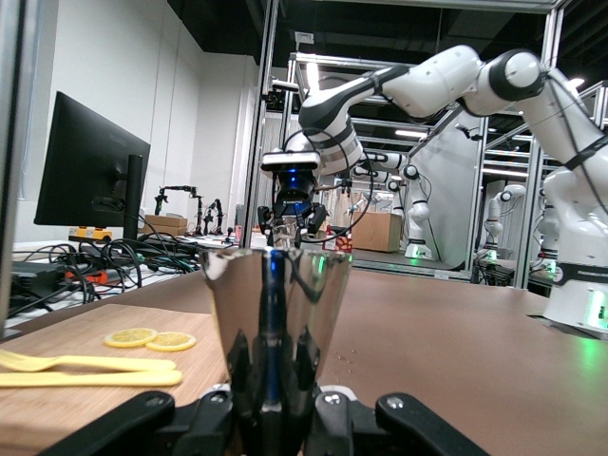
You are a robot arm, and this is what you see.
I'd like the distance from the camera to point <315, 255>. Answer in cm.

Roughly 9.1 cm from the viewpoint.

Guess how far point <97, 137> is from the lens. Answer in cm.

100.3 cm, roughly.

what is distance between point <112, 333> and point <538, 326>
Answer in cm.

They're about 86.4 cm apart.

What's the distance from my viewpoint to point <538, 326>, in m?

0.834 m.

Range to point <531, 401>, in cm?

About 42.4 cm from the camera.

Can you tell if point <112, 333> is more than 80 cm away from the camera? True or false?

false

